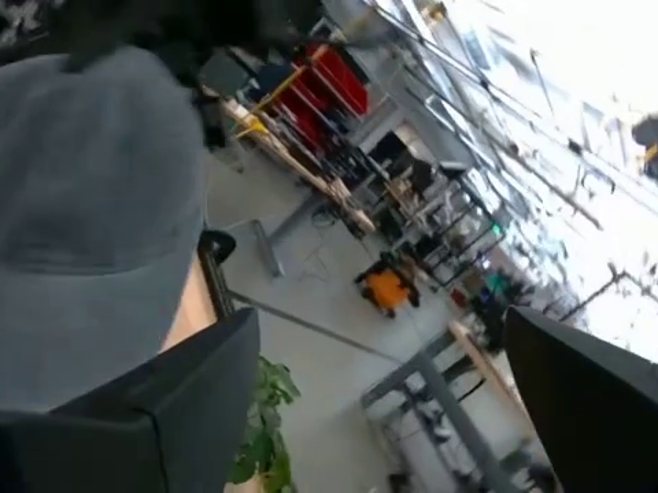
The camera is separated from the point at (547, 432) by 8.6cm.
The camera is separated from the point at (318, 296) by 363.0cm.
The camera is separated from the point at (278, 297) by 307.6cm.
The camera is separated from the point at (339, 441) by 243.8cm.
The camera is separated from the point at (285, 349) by 272.7cm.
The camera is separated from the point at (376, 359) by 364.3cm.
